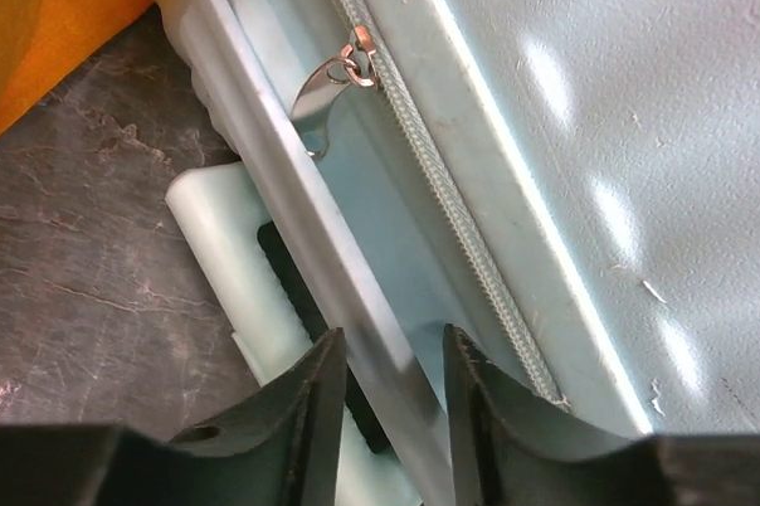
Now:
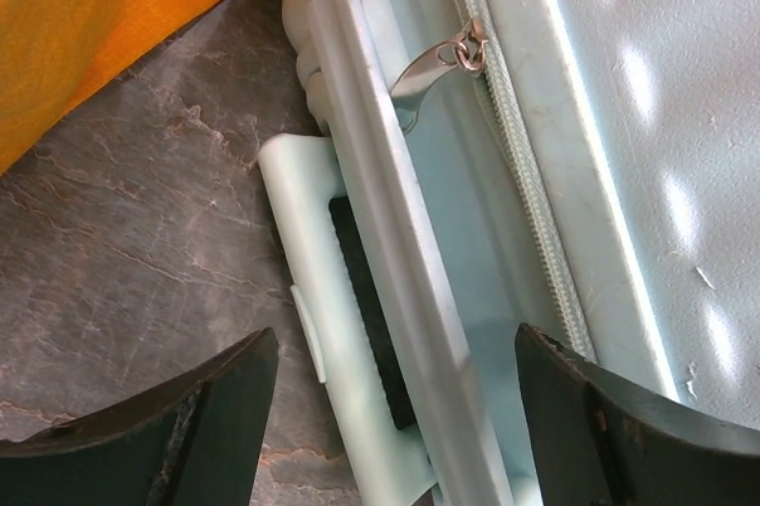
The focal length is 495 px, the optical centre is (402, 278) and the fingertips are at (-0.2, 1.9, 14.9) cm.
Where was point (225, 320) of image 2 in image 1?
[185, 346]
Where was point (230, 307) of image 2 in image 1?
[189, 332]
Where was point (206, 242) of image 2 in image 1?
[156, 267]
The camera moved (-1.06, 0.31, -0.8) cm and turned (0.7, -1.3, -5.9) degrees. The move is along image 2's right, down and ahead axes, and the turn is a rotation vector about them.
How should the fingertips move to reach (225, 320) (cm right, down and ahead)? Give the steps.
Match in image 1: (185, 346)
Lens distortion: small
Corrected for the turn = (185, 346) rotated by (-0.7, 1.3, 5.9) degrees = (192, 330)
Parallax in x = 192 - 225 = -33 px
Pixels from centre = 192 - 402 = -210 px
Depth = (focal length * move right - pixels from centre * move ahead) / parallax = (495 * (-1.06) - (-210) * (-0.8)) / (-33) = (-524.7 - 168) / (-33) = -692.7 / (-33) = 21.0 cm
Right of the camera = (x - centre x) * depth / focal length = (225 - 402) * 21.0 / 495 = -7.5 cm
Down from the camera = (y - centre y) * depth / focal length = (320 - 278) * 21.0 / 495 = 1.8 cm
Offset = (right, down, depth) - fingertips = (-7.5, 1.8, 21.0) - (-0.2, 1.9, 14.9) = (-7.3, -0.1, 6.1) cm
Between the fingers? no
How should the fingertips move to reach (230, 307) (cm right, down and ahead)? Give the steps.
Match in image 1: (189, 332)
Lens distortion: small
Corrected for the turn = (189, 332) rotated by (-0.7, 1.3, 5.9) degrees = (197, 316)
Parallax in x = 197 - 230 = -33 px
Pixels from centre = 197 - 402 = -205 px
Depth = (focal length * move right - pixels from centre * move ahead) / parallax = (495 * (-1.06) - (-205) * (-0.8)) / (-33) = (-524.7 - 164) / (-33) = -688.7 / (-33) = 20.9 cm
Right of the camera = (x - centre x) * depth / focal length = (230 - 402) * 20.9 / 495 = -7.3 cm
Down from the camera = (y - centre y) * depth / focal length = (307 - 278) * 20.9 / 495 = 1.2 cm
Offset = (right, down, depth) - fingertips = (-7.3, 1.2, 20.9) - (-0.2, 1.9, 14.9) = (-7.1, -0.7, 6.0) cm
Between the fingers? no
